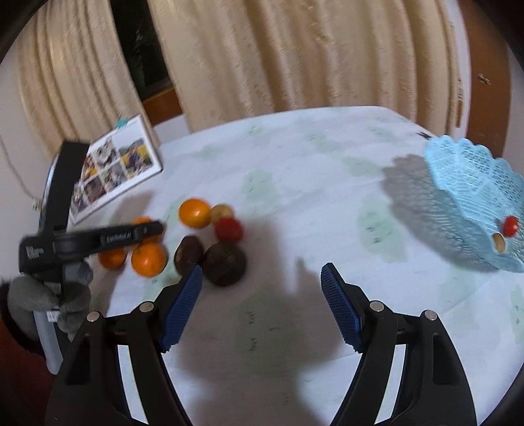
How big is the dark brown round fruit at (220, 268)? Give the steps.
Physical size ≈ 3.8 cm
Endpoints: (210, 281), (238, 247)
Size in pixels = √((238 − 210)² + (281 − 247)²) = 44 px
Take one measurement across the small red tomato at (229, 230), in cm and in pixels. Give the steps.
Physical size ≈ 2.8 cm
Endpoints: (214, 230), (243, 230)
Size in pixels = 243 − 214 = 29 px
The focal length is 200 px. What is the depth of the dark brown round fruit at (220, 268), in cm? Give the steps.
Depth = focal length × physical size ÷ size in pixels = 200 × 3.8 ÷ 44 = 17.3 cm
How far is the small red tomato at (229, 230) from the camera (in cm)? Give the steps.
Depth = focal length × physical size ÷ size in pixels = 200 × 2.8 ÷ 29 = 19.3 cm
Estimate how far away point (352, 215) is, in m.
0.19
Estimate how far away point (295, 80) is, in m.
0.61
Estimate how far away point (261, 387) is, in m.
0.10
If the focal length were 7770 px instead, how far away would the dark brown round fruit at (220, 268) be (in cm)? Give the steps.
Depth = focal length × physical size ÷ size in pixels = 7770 × 3.8 ÷ 44 = 671.0 cm
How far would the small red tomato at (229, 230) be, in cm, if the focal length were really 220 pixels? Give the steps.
Depth = focal length × physical size ÷ size in pixels = 220 × 2.8 ÷ 29 = 21.2 cm
